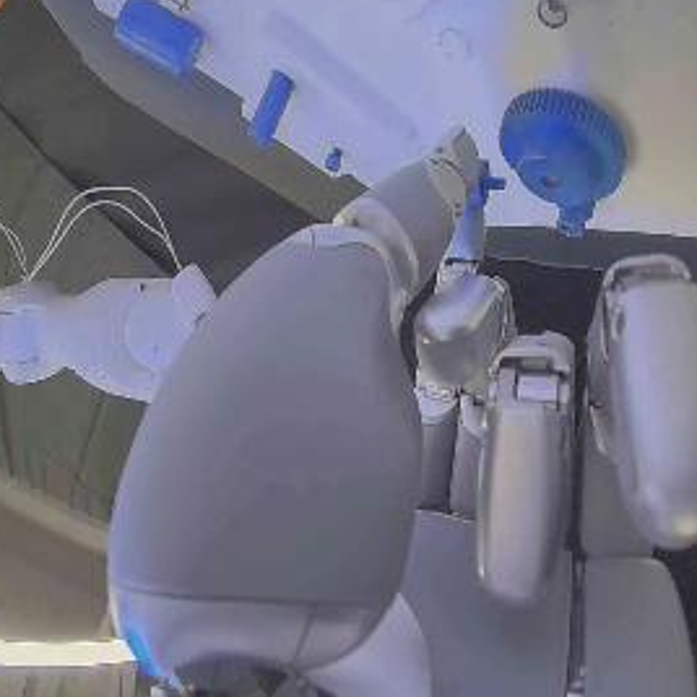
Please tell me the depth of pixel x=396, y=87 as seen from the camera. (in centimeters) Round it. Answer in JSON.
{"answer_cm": 17}
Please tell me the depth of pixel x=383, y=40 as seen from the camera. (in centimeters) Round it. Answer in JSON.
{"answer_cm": 14}
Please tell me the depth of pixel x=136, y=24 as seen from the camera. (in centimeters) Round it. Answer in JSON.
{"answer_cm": 18}
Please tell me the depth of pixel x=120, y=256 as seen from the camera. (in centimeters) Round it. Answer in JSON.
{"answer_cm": 116}
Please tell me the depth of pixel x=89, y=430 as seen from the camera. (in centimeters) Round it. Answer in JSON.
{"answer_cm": 109}
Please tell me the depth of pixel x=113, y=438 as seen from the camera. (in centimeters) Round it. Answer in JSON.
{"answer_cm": 116}
